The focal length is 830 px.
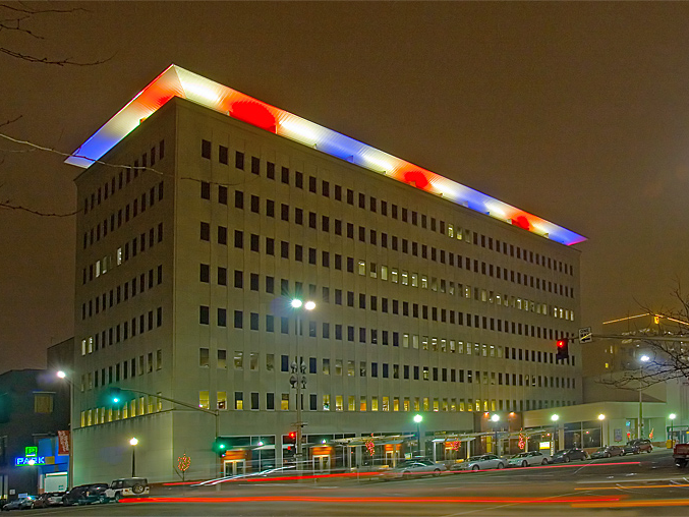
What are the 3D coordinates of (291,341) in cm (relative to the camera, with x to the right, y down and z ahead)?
(-452, 708, 7069)

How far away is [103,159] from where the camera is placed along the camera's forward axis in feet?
233

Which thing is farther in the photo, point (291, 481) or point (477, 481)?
point (291, 481)

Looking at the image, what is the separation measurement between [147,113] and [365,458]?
36.0 metres

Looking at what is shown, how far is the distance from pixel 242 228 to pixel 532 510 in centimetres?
4741

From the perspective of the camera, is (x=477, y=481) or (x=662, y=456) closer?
(x=477, y=481)

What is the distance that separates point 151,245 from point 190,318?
306 inches

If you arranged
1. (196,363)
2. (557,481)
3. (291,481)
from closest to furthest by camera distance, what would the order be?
(557,481) → (291,481) → (196,363)

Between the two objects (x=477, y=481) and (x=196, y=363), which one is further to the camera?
(x=196, y=363)

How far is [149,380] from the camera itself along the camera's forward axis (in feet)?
215

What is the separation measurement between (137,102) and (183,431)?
91.9 feet

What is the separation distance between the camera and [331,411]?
7263 centimetres

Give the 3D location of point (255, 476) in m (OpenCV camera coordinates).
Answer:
(-6.18, 15.24, 57.82)

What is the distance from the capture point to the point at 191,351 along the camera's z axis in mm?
63132

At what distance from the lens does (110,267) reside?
74074 millimetres

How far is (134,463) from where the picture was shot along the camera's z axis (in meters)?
65.5

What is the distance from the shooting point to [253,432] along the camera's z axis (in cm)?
6594

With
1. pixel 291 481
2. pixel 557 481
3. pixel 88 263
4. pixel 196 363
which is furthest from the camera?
pixel 88 263

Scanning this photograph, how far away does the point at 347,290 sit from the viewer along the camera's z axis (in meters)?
76.7

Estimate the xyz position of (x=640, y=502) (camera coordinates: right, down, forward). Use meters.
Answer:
(8.84, 7.28, 24.73)

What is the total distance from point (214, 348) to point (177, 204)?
38.0 ft

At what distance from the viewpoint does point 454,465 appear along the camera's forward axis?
6575 cm

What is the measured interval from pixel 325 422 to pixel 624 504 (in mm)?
49232
